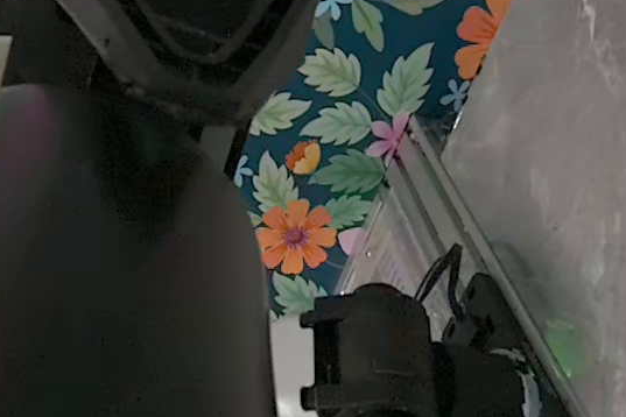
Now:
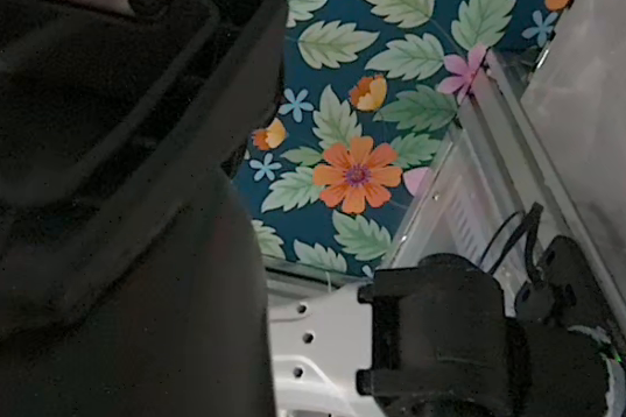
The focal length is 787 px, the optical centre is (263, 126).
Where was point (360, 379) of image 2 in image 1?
[304, 395]
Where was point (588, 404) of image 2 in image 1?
[506, 413]
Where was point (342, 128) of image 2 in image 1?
[280, 192]
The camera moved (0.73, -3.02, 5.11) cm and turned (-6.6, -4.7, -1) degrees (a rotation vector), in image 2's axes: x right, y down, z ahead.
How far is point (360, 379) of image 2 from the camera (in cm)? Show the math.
In image 1: (304, 395)
Lens distortion: small, but non-square pixels can throw off triangulation
Depth by eye ≈ 41.4 cm
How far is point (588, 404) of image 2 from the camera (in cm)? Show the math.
In image 1: (506, 413)
Lens distortion: small, but non-square pixels can throw off triangulation
Depth by eye ≈ 44.1 cm
